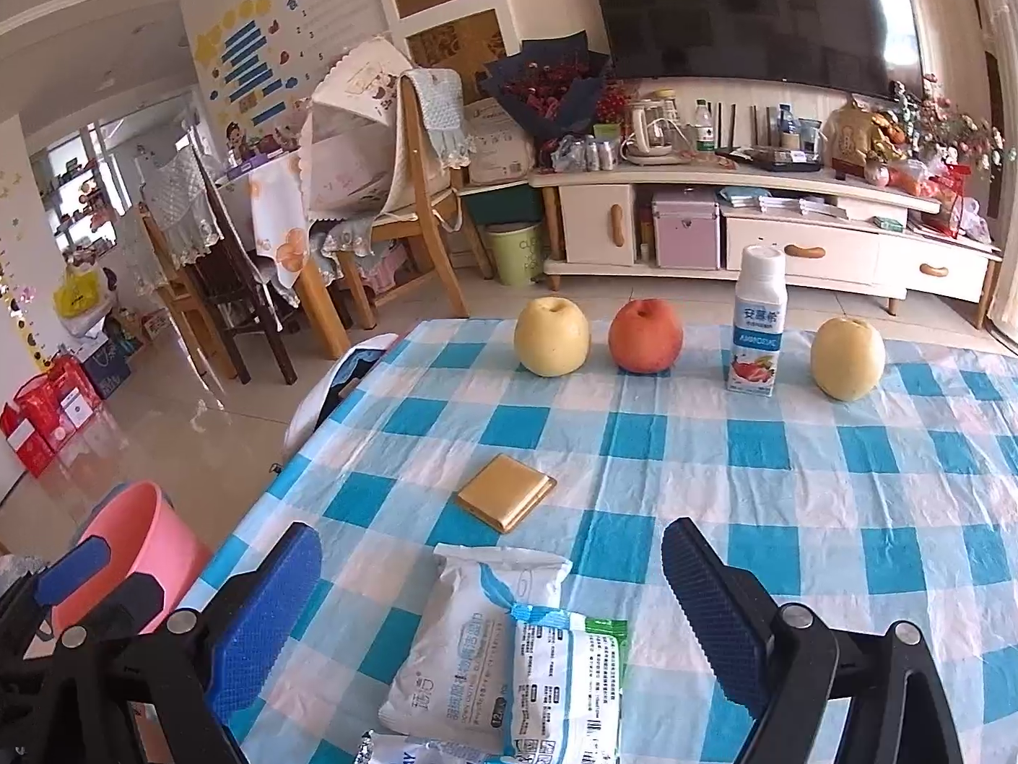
To fill a windowsill from end to end, which would you need a greater number of, the bucket at [514, 244] or the red apple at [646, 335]? Answer: the red apple
If the bucket at [514, 244] were tagged 'large' and the red apple tagged 'small', would the tags be wrong? Answer: no
